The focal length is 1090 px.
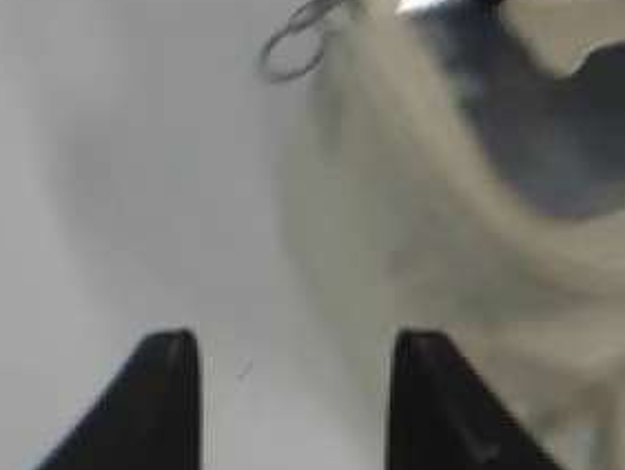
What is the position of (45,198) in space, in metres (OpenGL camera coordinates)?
(-0.121, 0.016, -0.490)

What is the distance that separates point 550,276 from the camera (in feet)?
1.122

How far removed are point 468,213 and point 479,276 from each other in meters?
0.023

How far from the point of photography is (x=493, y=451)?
9.3cm

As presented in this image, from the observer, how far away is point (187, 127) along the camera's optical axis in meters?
0.527

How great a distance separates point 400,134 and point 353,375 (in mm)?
134

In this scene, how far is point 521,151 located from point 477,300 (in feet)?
0.168

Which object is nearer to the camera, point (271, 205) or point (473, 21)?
point (473, 21)

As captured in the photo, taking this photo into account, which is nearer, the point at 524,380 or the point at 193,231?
the point at 524,380

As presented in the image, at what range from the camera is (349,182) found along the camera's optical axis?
15.90 inches

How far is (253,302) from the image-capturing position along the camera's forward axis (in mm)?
476

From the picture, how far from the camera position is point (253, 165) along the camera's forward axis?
0.520m

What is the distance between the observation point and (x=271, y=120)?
0.537 m

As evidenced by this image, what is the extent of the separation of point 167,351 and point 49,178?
1.316 ft

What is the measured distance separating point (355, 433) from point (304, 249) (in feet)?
0.256

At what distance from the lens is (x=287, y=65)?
22.14 inches

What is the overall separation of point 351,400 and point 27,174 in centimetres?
17.8

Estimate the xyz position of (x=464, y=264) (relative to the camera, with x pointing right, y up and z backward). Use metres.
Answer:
(0.049, -0.009, -0.358)

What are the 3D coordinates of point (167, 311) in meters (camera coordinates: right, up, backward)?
(-0.062, -0.032, -0.467)

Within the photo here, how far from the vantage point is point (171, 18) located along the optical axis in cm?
56.9
